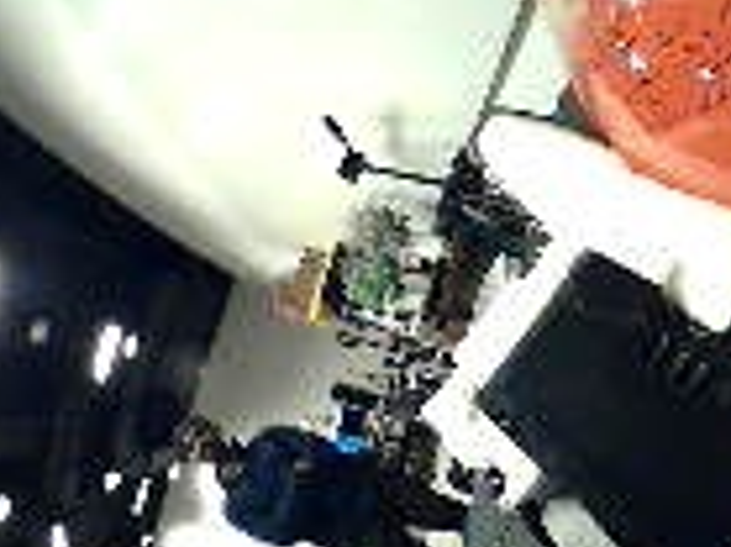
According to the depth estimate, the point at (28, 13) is 100.9 cm from the camera.
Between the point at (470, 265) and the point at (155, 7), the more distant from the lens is the point at (470, 265).
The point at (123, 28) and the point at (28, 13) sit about 49.6 cm from each other.
